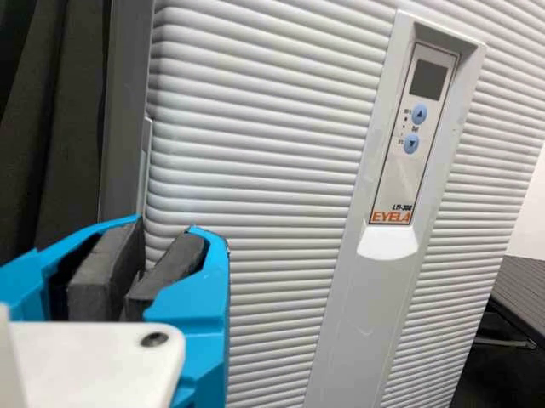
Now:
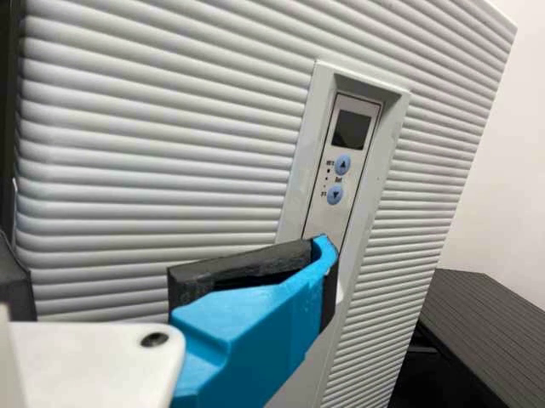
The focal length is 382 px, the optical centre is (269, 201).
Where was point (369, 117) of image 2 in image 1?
[445, 68]
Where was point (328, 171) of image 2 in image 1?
[405, 119]
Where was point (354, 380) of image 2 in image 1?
[427, 342]
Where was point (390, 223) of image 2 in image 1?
[465, 180]
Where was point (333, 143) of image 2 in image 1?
[411, 92]
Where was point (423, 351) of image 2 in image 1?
[494, 343]
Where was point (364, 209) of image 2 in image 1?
[439, 161]
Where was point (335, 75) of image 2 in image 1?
[415, 24]
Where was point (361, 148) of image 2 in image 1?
[437, 98]
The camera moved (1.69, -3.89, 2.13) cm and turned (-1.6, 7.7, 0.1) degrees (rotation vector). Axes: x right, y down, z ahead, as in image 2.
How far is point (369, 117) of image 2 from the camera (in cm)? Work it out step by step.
In image 1: (445, 68)
Lens distortion: small
With the camera's turn undone = (445, 68) rotated by (1.6, -7.7, -0.1) degrees = (387, 63)
Disparity in y = 63 − 117 = -54 px
Pixels from centre = 63 − 201 = -138 px
Depth = (focal length × move down − pixels from centre × move ahead) / disparity = (382 × (-3.89) − (-138) × 2.13) / (-54) = (-1485.98 − (-293.94)) / (-54) = -1192.04 / (-54) = 22.1 cm
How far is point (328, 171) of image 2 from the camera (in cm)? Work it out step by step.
In image 1: (405, 119)
Lens distortion: small
With the camera's turn undone = (405, 119) rotated by (1.6, -7.7, -0.1) degrees = (350, 111)
Disparity in y = 111 − 171 = -60 px
Pixels from centre = 111 − 201 = -90 px
Depth = (focal length × move down − pixels from centre × move ahead) / disparity = (382 × (-3.89) − (-90) × 2.13) / (-60) = (-1485.98 − (-191.7)) / (-60) = -1294.28 / (-60) = 21.6 cm
